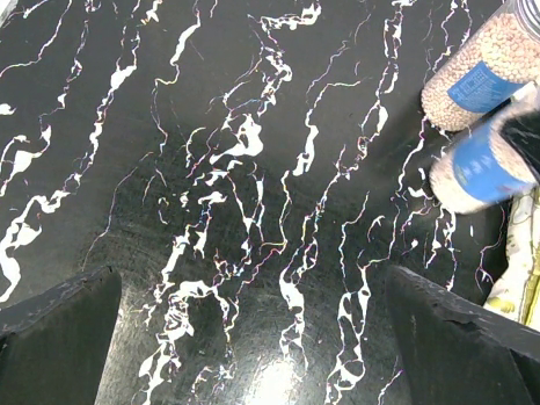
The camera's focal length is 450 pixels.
point <256, 187> z-depth (cm) = 39
point <303, 244> z-depth (cm) = 38
point <157, 2> z-depth (cm) = 42
point <108, 28> z-depth (cm) = 41
point <535, 318> z-depth (cm) = 36
point <33, 260> z-depth (cm) = 34
point <371, 308> distance from lens (cm) = 38
distance from point <33, 260> to point <535, 318> (cm) = 40
